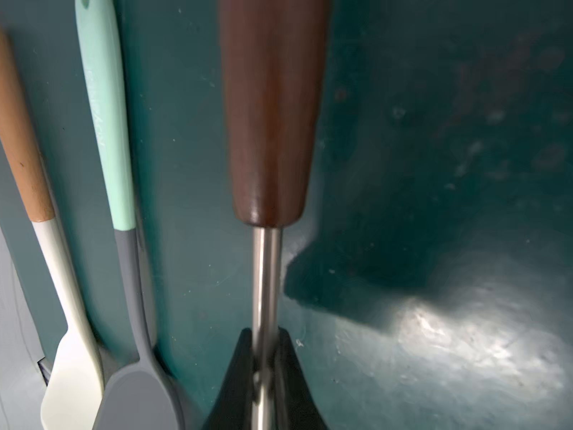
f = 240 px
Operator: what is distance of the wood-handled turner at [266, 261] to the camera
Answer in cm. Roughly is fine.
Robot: Around 7 cm.
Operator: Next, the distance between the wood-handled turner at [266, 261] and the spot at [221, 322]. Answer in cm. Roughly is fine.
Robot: 8 cm or so.
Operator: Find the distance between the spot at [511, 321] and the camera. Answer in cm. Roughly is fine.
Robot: Approximately 8 cm.
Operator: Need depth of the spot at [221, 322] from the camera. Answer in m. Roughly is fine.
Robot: That's 0.13 m.
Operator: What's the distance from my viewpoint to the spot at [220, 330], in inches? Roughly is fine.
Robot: I'd estimate 5 in.
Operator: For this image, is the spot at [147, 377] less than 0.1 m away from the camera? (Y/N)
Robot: N
